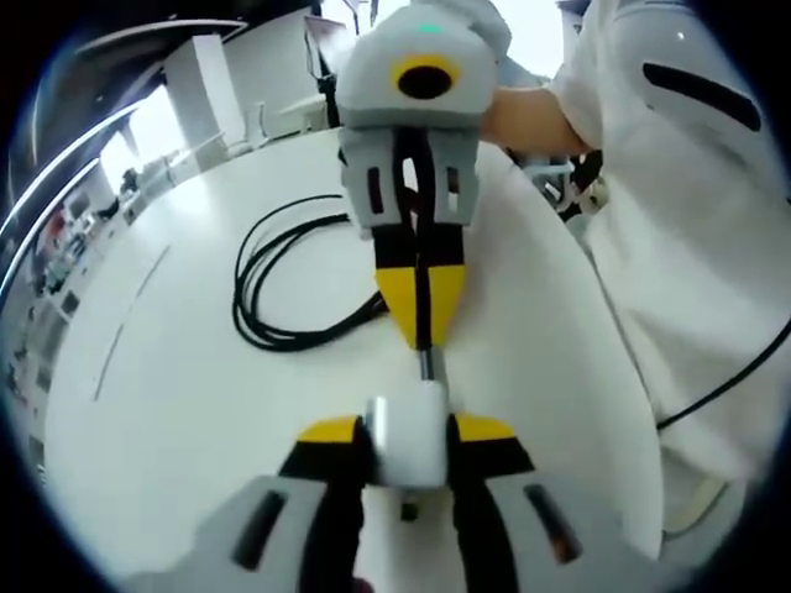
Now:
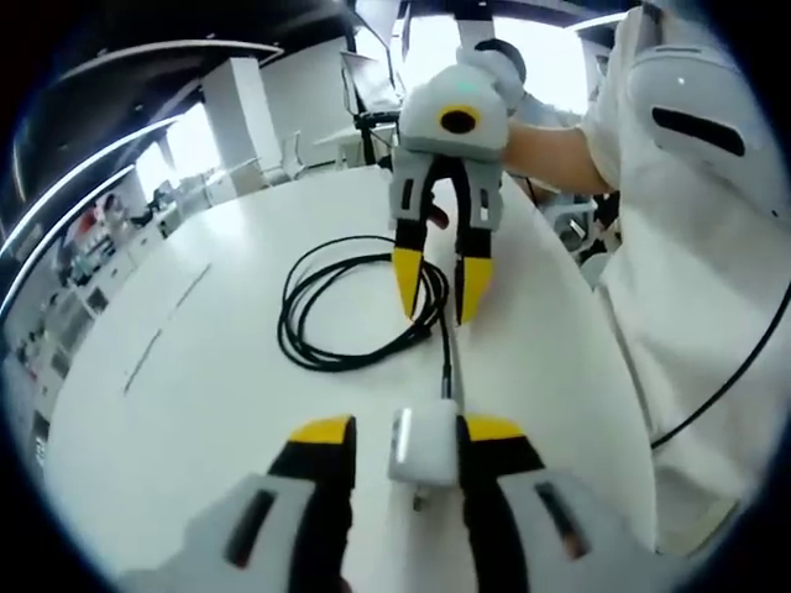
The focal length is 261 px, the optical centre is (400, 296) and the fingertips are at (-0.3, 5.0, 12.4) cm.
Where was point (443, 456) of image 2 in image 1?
[429, 455]
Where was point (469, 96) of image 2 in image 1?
[438, 44]
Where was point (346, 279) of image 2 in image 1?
[301, 246]
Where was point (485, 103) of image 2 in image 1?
[462, 51]
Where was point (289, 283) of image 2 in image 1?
[242, 256]
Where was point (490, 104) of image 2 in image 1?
[469, 53]
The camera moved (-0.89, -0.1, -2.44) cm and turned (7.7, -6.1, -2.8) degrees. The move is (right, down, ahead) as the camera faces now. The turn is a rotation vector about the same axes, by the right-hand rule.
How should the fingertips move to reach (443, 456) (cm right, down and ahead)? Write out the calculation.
In image 1: (429, 455)
Lens distortion: noticeable, but triangulation still works here
Without the rotation = (429, 455) rotated by (-7.7, 6.1, 2.8) degrees = (452, 513)
Shift in y = 513 − 456 = 57 px
Pixels from centre = 513 − 296 = 217 px
Depth = (focal length × move down − pixels from centre × move ahead) ÷ shift = (261 × (-0.1) − 217 × (-2.44)) ÷ 57 = (-26.1 − (-529.48)) ÷ 57 = 503.38 ÷ 57 = 8.8 cm
Right of the camera ≈ 1.7 cm
Down from the camera ≈ 6.3 cm
From the fingertips = (right, down, depth) − fingertips = (1.7, 6.3, 8.8) − (-0.3, 5.0, 12.4) = (2.0, 1.3, -3.6) cm
If I closed now, would that point be between the fingertips? maybe
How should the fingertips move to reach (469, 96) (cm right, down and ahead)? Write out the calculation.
In image 1: (438, 44)
Lens distortion: too large to triangulate
Depth by eye ≈ 13.0 cm
Right of the camera ≈ 4.5 cm
Down from the camera ≈ -13.1 cm
From the fingertips = (right, down, depth) − fingertips = (4.5, -13.1, 13.0) − (-0.3, 5.0, 12.4) = (4.8, -18.1, 0.6) cm
If I closed now, would that point be between the fingertips? no
